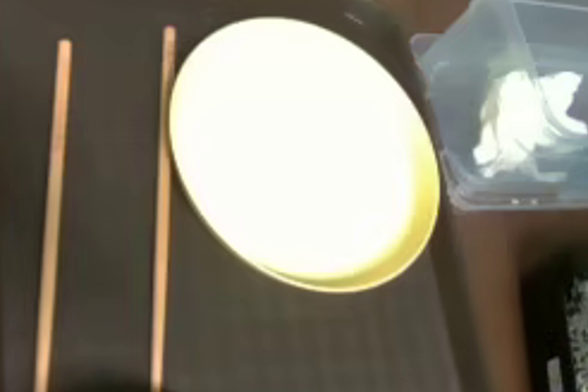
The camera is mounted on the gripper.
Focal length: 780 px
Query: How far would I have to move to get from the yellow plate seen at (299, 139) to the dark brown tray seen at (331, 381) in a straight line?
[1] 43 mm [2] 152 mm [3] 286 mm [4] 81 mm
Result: 2
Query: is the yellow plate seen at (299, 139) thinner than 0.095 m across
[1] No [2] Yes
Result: 1
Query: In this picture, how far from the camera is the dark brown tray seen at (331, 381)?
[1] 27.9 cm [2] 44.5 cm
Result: 2
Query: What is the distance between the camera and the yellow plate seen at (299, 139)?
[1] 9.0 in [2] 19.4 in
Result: 2
